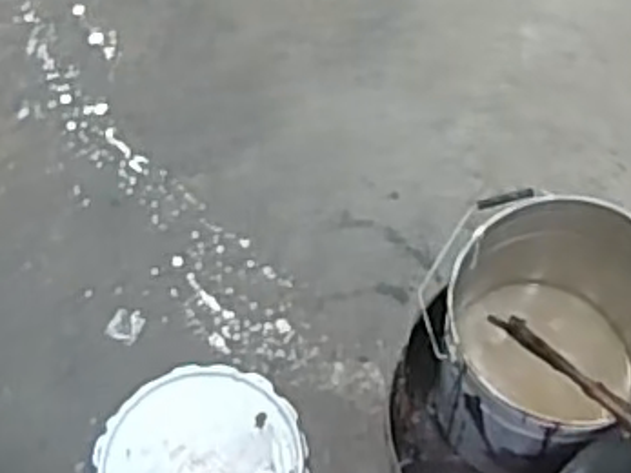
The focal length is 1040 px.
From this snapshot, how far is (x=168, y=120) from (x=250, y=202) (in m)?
0.219

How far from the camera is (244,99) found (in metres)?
1.792

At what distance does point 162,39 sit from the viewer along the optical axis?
1.862 m

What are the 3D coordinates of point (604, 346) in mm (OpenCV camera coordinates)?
(409, 155, 1434)

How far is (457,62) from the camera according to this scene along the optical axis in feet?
6.115

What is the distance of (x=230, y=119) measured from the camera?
5.837ft

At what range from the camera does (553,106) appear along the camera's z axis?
5.902 ft

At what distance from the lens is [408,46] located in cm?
186.2

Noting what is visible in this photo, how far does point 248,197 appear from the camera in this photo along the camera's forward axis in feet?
5.617

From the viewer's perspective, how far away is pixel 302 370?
1593 mm

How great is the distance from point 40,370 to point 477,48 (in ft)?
3.052

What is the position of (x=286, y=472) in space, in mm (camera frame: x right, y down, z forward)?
(-40, 348, 1527)

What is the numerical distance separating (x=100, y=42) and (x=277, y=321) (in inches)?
23.91

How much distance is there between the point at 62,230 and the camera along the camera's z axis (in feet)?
5.589

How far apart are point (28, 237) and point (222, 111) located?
15.00 inches

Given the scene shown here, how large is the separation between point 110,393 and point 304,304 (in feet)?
1.070

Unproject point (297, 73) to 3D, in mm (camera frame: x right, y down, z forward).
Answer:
(-28, -283, 1813)
